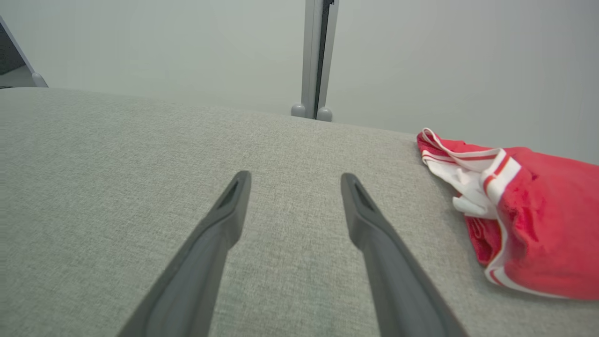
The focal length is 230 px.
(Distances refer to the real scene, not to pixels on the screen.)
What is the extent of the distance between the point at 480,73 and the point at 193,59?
67.0 cm

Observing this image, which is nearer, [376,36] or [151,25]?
[376,36]

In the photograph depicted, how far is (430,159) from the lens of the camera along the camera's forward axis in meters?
0.236

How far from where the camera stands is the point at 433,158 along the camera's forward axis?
23.6 cm

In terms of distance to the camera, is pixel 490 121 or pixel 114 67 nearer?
pixel 490 121

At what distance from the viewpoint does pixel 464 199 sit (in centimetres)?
18.0

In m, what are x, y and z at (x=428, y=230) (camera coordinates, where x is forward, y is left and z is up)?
(0.176, -0.104, -0.051)

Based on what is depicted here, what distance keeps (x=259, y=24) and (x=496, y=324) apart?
588mm

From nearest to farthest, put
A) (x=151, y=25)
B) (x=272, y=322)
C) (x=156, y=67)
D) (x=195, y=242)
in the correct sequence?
(x=195, y=242) → (x=272, y=322) → (x=151, y=25) → (x=156, y=67)

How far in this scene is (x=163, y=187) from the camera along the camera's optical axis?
0.197 meters

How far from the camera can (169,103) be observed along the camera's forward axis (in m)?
0.352

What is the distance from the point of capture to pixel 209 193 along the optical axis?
194 mm

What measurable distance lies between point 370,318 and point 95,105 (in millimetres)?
440

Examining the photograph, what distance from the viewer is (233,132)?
0.277 meters

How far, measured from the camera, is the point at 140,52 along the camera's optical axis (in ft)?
2.017

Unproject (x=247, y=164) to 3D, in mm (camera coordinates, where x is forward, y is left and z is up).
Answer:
(226, 49, 1)

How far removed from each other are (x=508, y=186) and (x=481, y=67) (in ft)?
1.432

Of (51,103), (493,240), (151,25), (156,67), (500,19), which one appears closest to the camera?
(493,240)

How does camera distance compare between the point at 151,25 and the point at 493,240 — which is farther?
the point at 151,25

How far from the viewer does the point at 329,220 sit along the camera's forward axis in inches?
7.01

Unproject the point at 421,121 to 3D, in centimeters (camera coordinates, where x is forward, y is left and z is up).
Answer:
(55.0, -30.6, 10.8)

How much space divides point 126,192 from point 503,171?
0.960ft

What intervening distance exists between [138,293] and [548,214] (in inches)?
9.96
